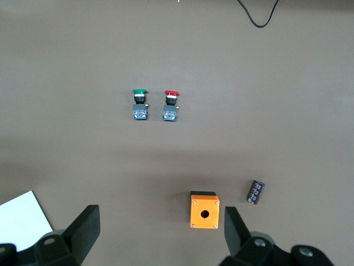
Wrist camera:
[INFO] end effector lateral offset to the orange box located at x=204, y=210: Right 83 mm.
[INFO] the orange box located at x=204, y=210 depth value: 566 mm.
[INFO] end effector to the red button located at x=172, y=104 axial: 423 mm.
